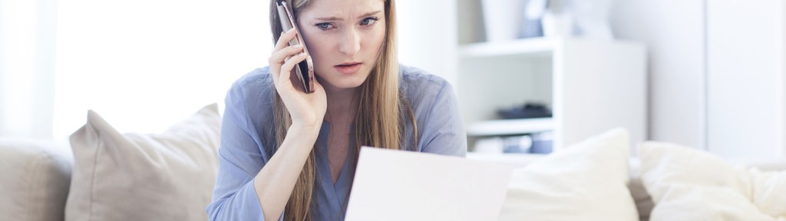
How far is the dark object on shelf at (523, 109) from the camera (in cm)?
383.0
